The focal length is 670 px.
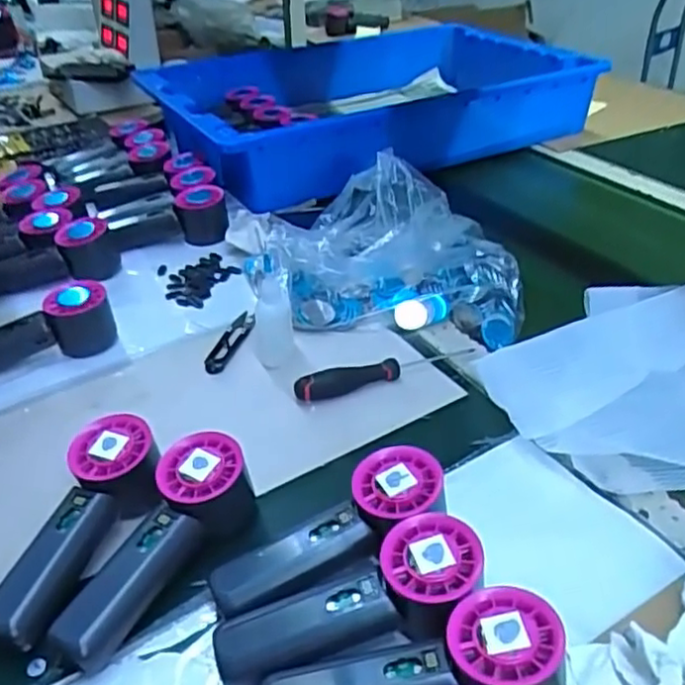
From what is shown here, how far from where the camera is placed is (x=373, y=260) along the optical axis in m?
0.660

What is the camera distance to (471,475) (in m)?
0.495

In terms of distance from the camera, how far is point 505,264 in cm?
69.1

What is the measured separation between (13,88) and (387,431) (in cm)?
132.7

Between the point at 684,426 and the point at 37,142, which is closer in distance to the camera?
the point at 684,426

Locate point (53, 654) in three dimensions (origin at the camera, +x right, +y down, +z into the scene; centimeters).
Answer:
(-17.1, 18.5, 39.9)

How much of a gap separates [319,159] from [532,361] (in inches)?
17.63

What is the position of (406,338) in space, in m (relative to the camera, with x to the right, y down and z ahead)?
(0.061, -0.004, 0.644)

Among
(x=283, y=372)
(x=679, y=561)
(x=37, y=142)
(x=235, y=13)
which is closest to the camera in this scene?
(x=679, y=561)

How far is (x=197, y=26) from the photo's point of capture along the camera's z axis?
5.502ft

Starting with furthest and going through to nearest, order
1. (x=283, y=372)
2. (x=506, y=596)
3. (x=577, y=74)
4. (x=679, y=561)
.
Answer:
(x=577, y=74), (x=283, y=372), (x=679, y=561), (x=506, y=596)

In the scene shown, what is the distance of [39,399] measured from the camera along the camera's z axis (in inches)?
23.38

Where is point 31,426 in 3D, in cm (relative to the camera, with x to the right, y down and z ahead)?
(-26.4, 7.1, 57.1)

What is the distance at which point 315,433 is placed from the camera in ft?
1.747

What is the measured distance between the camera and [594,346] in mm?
555

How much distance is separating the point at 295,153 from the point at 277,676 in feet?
2.073

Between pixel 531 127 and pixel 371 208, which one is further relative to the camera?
pixel 531 127

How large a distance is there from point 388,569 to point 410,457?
3.18 inches

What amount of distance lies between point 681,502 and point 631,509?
3.7 centimetres

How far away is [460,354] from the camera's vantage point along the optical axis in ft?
1.967

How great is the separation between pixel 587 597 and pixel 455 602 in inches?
3.98

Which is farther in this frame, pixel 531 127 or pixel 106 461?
pixel 531 127

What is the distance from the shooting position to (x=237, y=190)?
90.0 cm
